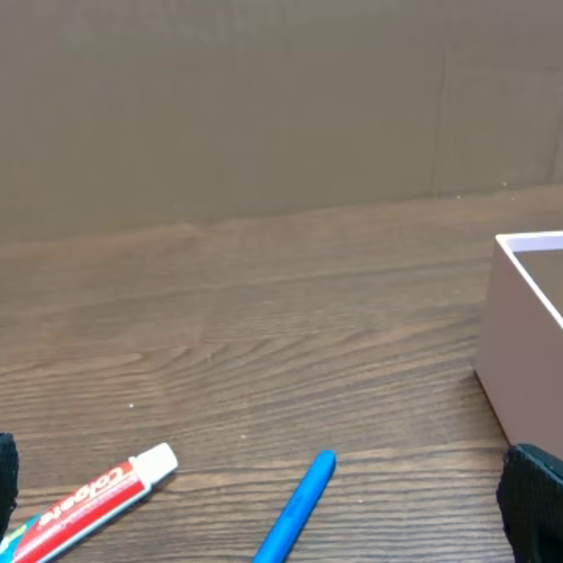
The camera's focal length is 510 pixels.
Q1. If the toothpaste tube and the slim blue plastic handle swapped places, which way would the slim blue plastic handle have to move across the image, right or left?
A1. left

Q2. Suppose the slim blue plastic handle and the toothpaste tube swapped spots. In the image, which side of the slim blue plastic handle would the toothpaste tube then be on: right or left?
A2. right

